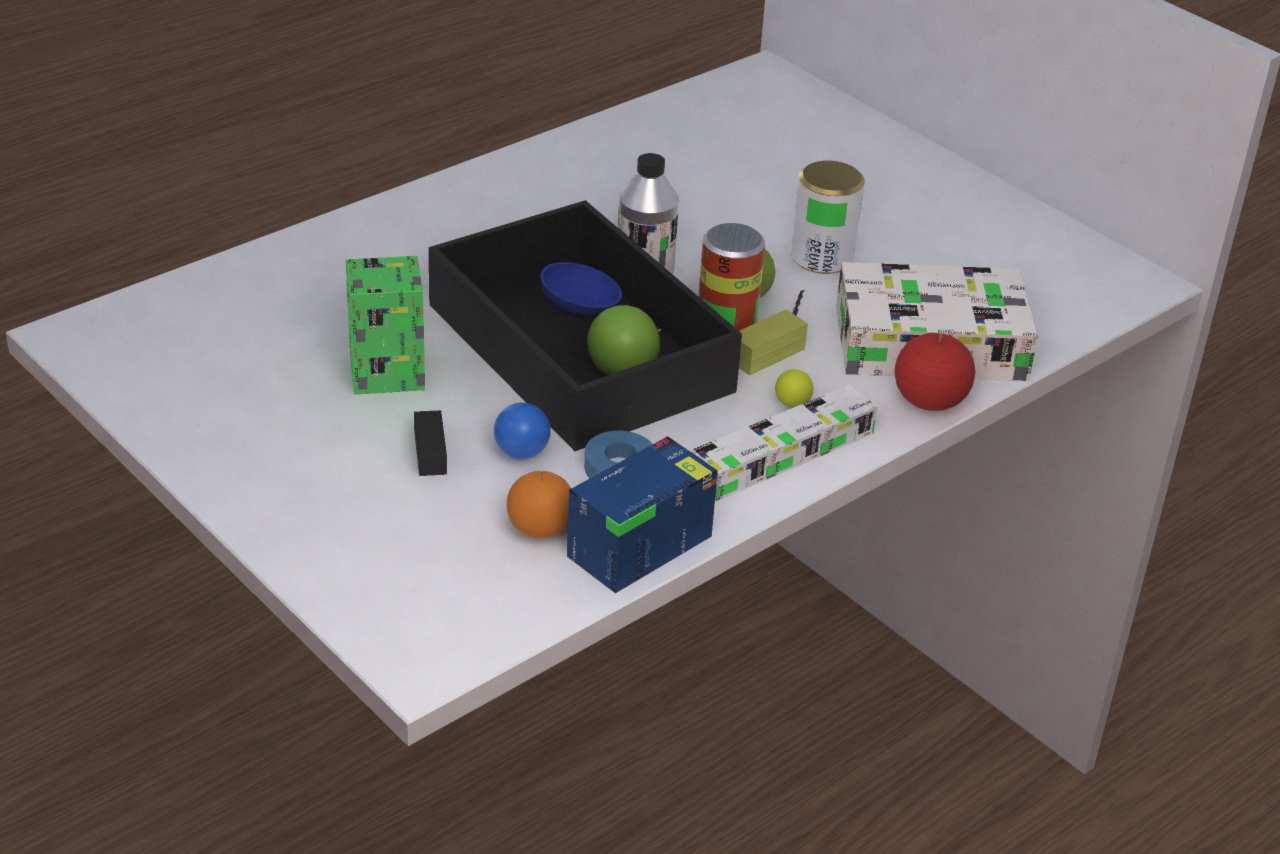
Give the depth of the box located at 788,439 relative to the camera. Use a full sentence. The distance between the lens and the box located at 788,439 is 2.02 m.
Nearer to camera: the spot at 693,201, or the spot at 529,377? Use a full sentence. For the spot at 693,201 versus the spot at 529,377, closer to the camera is the spot at 529,377.
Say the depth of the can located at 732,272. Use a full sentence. The distance between the lens and the can located at 732,272 is 2.14 m.
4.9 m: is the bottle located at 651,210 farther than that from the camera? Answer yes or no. no
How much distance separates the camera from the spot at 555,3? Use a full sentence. Measured from the camera, the spot at 555,3 is 4.63 m away.
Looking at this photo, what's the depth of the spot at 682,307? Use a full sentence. The image puts the spot at 682,307 at a depth of 2.16 m.
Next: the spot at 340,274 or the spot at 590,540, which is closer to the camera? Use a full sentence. Depth-wise, of the spot at 340,274 and the spot at 590,540, the nearer is the spot at 590,540.
